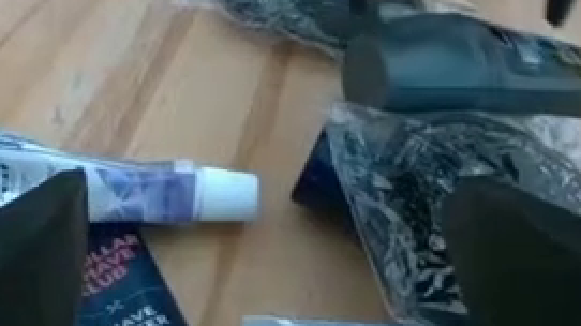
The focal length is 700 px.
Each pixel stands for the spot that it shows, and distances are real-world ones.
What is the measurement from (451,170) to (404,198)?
1.7 cm

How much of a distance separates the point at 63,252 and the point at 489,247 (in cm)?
5.6

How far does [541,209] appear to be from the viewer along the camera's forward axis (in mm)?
96

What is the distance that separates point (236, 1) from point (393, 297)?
0.17 m

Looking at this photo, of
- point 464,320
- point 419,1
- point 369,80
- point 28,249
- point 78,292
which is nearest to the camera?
point 28,249

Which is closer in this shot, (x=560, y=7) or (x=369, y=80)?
(x=560, y=7)

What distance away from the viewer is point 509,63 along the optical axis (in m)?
0.24

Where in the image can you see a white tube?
(86, 187)

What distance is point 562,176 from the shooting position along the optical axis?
20.6cm

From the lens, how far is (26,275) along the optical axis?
0.258ft

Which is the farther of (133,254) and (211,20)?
(211,20)

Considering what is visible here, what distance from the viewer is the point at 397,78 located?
8.98 inches

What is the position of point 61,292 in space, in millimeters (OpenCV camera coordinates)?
(-30, 17, 91)

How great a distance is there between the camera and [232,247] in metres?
0.22

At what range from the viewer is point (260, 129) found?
0.837 feet

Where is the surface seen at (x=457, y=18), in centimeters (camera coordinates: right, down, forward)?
(5.8, -5.1, 25.4)

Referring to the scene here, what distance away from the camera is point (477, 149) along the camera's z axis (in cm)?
20.8

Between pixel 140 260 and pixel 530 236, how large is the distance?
4.78 inches
